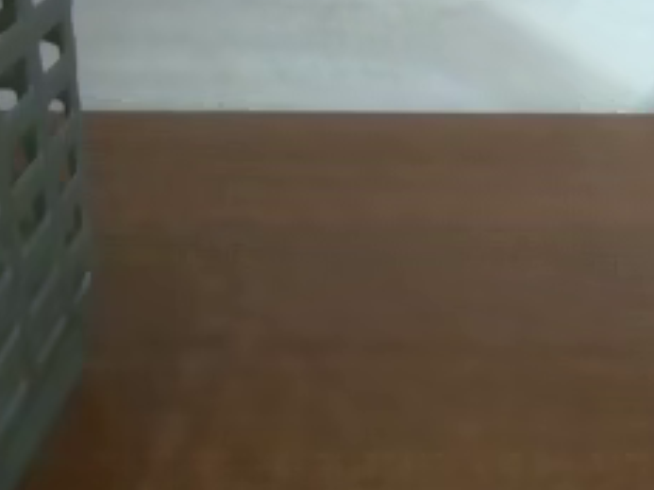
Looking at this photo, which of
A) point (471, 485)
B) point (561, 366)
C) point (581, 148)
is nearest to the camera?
point (471, 485)

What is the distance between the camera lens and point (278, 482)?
0.341m

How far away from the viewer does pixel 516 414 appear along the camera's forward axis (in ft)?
1.183

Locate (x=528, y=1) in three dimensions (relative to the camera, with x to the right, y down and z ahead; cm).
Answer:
(13.1, -15.7, 58.0)

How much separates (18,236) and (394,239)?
0.720ft

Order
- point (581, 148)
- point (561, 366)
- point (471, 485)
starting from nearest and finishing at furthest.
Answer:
point (471, 485)
point (561, 366)
point (581, 148)

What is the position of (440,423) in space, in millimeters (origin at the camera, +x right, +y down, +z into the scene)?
(46, 70, 360)

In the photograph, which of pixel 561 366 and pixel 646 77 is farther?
pixel 646 77

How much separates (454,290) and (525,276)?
37 millimetres

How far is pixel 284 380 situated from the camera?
0.390m

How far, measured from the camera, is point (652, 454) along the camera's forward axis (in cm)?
33.5

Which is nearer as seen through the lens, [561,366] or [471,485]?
[471,485]

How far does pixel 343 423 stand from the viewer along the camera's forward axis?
1.197ft

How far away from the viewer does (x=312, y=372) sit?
1.294ft

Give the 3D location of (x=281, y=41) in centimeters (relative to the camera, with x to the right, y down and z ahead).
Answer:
(-2.8, -13.5, 61.9)

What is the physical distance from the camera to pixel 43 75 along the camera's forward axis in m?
0.319

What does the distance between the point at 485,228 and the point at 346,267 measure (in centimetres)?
8.1

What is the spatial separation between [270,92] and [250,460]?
342 mm

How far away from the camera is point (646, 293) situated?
42.5cm

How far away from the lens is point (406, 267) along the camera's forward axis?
461mm

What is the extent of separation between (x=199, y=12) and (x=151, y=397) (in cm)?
31.4

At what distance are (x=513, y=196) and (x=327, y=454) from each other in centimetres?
22.2
